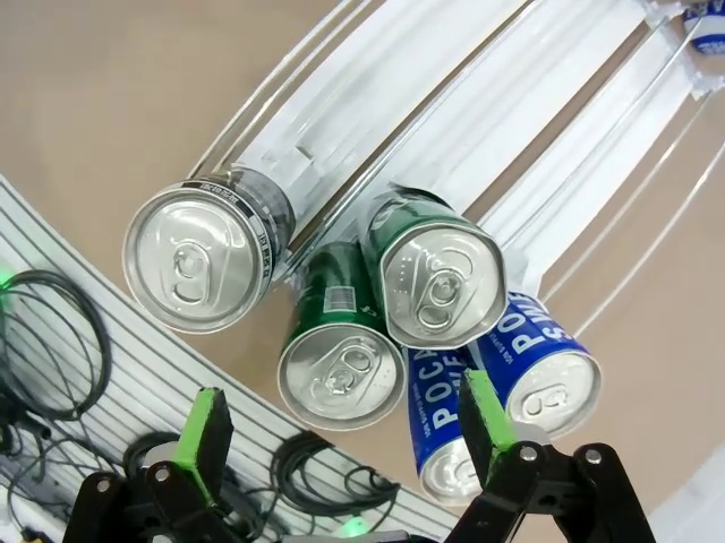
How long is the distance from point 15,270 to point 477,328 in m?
0.565

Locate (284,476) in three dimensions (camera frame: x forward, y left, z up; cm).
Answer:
(51.9, 10.7, -26.9)

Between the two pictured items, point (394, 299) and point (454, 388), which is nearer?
point (394, 299)

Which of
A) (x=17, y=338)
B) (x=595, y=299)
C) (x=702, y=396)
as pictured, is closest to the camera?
(x=595, y=299)

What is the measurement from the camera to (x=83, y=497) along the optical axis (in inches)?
2.94

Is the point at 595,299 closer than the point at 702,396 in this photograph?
Yes

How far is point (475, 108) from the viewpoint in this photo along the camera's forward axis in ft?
0.823

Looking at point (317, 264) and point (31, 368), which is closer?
point (317, 264)

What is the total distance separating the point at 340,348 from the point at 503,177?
18.4 centimetres

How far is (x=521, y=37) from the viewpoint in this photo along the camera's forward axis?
0.772 feet

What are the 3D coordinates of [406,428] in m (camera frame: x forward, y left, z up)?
(0.343, -0.038, -0.127)

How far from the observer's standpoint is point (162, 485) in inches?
3.27

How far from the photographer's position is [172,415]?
495mm

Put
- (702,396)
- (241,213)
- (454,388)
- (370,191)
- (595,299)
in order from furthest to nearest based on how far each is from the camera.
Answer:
(702,396) > (595,299) > (370,191) > (454,388) > (241,213)

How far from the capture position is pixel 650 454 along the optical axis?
38.9cm

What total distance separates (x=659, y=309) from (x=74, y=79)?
540 mm

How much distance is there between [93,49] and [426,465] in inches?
13.69

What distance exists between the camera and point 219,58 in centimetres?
23.7

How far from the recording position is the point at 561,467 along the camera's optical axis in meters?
0.090

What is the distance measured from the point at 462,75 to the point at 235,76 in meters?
0.151

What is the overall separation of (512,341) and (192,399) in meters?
0.439

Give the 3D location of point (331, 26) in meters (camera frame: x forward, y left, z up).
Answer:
(0.234, 0.021, 0.168)

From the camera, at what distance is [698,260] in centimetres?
30.7
